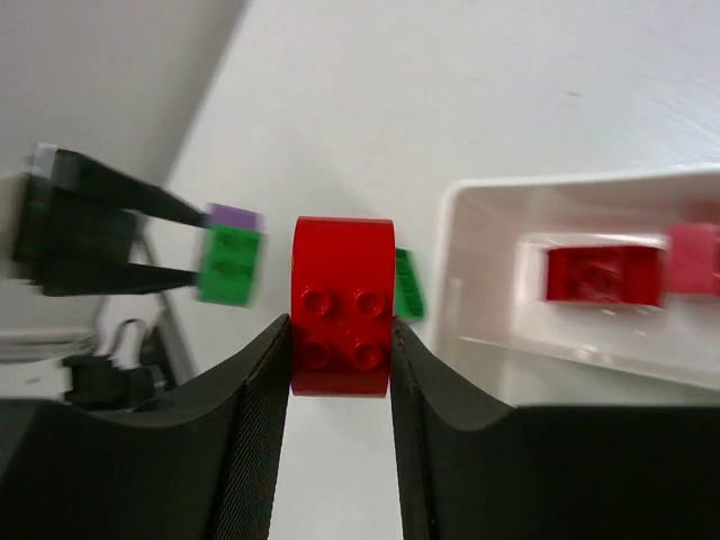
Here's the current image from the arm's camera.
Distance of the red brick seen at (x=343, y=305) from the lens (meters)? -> 0.141 meters
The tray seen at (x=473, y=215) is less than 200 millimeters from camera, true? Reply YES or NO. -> NO
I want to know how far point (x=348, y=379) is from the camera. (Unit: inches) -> 5.5 inches
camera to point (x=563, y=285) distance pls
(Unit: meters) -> 0.251 meters
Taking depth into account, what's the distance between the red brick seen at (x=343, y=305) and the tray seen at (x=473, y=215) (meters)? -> 0.154 meters
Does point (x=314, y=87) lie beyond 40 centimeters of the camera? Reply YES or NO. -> YES
